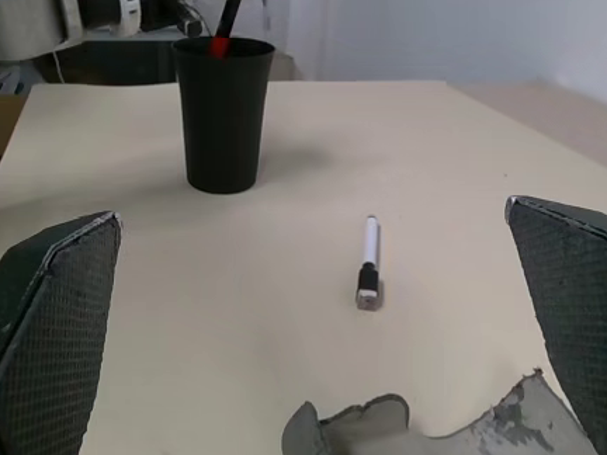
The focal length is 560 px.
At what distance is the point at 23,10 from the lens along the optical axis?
299 mm

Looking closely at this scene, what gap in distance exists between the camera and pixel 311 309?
1.101 feet

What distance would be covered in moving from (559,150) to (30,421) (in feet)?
2.120

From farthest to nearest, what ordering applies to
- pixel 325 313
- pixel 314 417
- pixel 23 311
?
1. pixel 325 313
2. pixel 314 417
3. pixel 23 311

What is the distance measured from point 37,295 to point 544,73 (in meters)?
0.971

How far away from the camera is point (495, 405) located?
287 mm

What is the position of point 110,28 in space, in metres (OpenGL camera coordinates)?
(-0.126, 0.131, -0.348)

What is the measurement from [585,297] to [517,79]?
96.9 centimetres

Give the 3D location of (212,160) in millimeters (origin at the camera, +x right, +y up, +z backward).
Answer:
(-72, 53, -436)

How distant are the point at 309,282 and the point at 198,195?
0.141 meters

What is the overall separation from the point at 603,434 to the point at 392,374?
8.79 inches

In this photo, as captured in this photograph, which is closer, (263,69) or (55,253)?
(55,253)

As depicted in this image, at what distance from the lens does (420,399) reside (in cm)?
28.5

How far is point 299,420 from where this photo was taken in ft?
0.733

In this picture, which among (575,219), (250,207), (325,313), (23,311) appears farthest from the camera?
(250,207)

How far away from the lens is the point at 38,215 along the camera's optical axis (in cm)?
39.9

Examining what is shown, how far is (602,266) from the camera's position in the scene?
0.077m

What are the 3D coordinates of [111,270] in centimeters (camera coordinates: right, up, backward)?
(-3.3, -0.7, -9.3)

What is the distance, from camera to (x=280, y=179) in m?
0.489

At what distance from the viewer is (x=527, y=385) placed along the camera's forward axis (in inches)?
10.23

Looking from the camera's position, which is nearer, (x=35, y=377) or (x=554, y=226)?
(x=35, y=377)

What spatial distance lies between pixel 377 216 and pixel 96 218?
14.31 inches

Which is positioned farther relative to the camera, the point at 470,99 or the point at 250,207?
the point at 470,99
